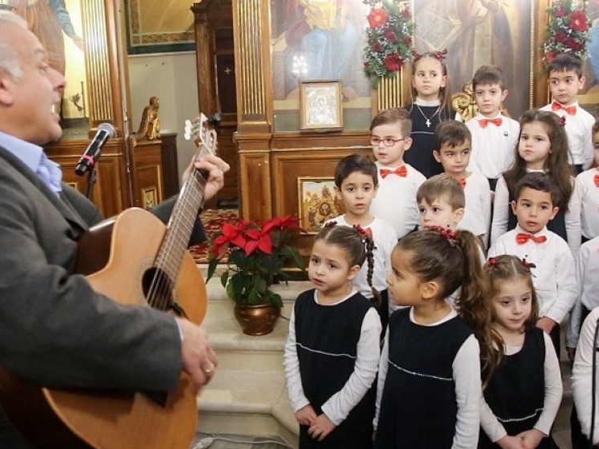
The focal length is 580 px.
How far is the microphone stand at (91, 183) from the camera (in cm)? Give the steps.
Edges: (92, 167), (89, 200)
Actual size across the view ~ 12.7 cm
Apparent size = sqrt((92 - 89)**2 + (200 - 167)**2) = 33 px
Distance = focal length * actual size / apparent size = 580 * 12.7 / 33 = 223.2 cm
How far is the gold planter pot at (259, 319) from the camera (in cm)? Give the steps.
Edges: (234, 314), (280, 314)
Actual size across the view ~ 29.3 cm
Apparent size = 280 - 234 = 46 px
Distance = focal length * actual size / apparent size = 580 * 29.3 / 46 = 369.4 cm
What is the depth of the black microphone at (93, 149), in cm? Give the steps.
Edges: (110, 123), (80, 176)
Actual size across the view ~ 20.7 cm
Apparent size = sqrt((110 - 80)**2 + (176 - 123)**2) = 61 px
Distance = focal length * actual size / apparent size = 580 * 20.7 / 61 = 196.8 cm
